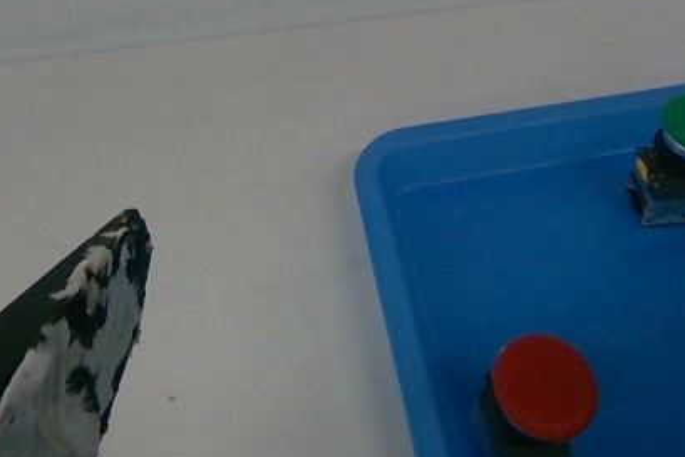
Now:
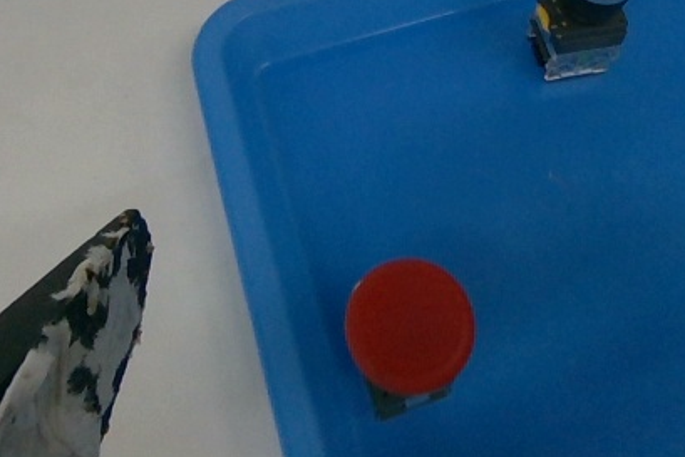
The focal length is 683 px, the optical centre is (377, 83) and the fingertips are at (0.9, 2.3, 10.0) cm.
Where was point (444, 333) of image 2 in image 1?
[573, 394]
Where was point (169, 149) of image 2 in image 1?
[325, 249]
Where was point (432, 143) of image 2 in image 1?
[547, 266]
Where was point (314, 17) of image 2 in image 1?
[450, 153]
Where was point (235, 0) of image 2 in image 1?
[389, 134]
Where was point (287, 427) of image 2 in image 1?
out of view
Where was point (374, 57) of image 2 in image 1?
[498, 191]
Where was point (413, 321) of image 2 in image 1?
[548, 381]
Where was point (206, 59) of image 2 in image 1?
[366, 177]
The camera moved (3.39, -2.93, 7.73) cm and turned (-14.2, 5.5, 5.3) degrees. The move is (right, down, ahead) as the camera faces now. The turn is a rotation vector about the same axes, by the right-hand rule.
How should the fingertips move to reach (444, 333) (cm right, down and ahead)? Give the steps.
Match in image 1: (573, 394)
Lens distortion: small
Corrected for the turn = (573, 394) rotated by (14.2, -5.5, -5.3) degrees = (510, 188)
Parallax in y = 188 - 333 = -145 px
Pixels from centre = 188 - 83 = 105 px
Depth = (focal length · move down - pixels from centre · move ahead) / parallax = (683 · (-2.93) - 105 · 7.73) / (-145) = (-2001.19 - 811.65) / (-145) = -2812.84 / (-145) = 19.4 cm
Right of the camera = (x - centre x) · depth / focal length = (444 - 377) · 19.4 / 683 = 1.9 cm
Down from the camera = (y - centre y) · depth / focal length = (333 - 83) · 19.4 / 683 = 7.1 cm
Offset = (right, down, depth) - fingertips = (1.9, 7.1, 19.4) - (0.9, 2.3, 10.0) = (1.0, 4.8, 9.4) cm
If I closed now, would that point be between the fingertips? no
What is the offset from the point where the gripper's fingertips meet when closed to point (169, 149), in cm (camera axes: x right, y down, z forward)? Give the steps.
Match in image 1: (325, 249)
Lens distortion: small
Corrected for the turn = (325, 249) rotated by (14.2, -5.5, -5.3) degrees = (268, 85)
Parallax in x = 268 - 169 = 99 px
Pixels from centre = 268 - 377 = -109 px
Depth = (focal length · move right - pixels from centre · move ahead) / parallax = (683 · 3.39 - (-109) · 7.73) / 99 = (2315.37 - (-842.57)) / 99 = 3157.94 / 99 = 31.9 cm
Right of the camera = (x - centre x) · depth / focal length = (169 - 377) · 31.9 / 683 = -9.7 cm
Down from the camera = (y - centre y) · depth / focal length = (149 - 83) · 31.9 / 683 = 3.1 cm
Offset = (right, down, depth) - fingertips = (-9.7, 3.1, 31.9) - (0.9, 2.3, 10.0) = (-10.6, 0.8, 21.9) cm
If I closed now, would that point be between the fingertips? no
